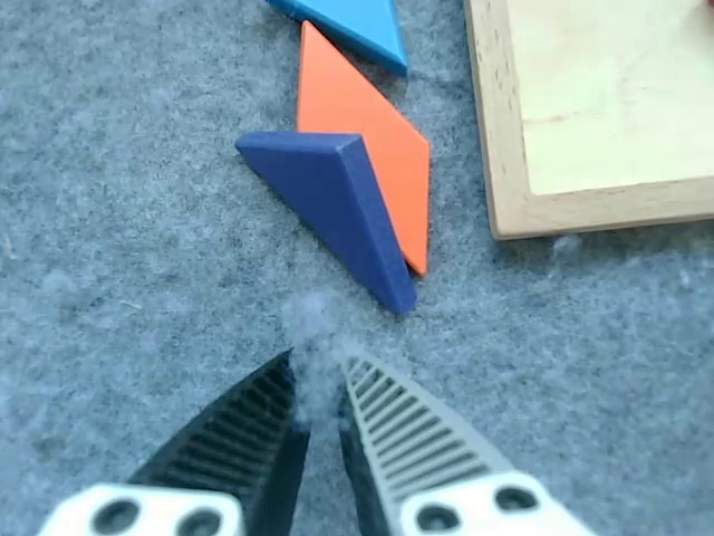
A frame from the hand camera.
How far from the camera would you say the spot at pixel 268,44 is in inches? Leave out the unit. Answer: 5.8
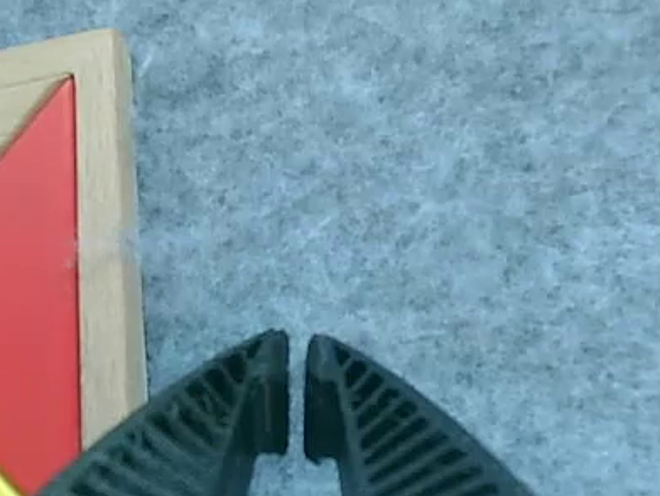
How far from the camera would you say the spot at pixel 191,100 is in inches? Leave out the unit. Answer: 6.7
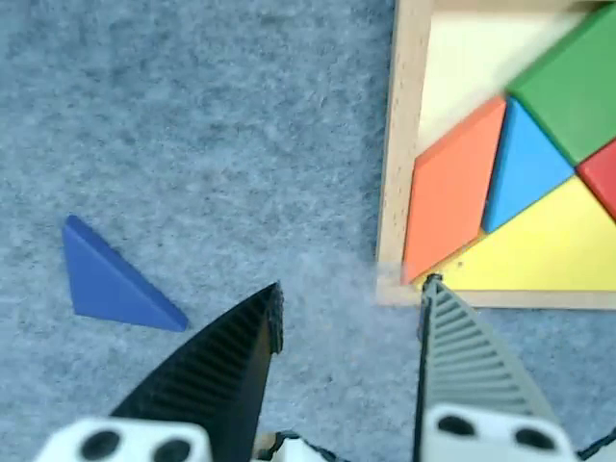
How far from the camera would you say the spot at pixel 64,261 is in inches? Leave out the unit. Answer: 7.3
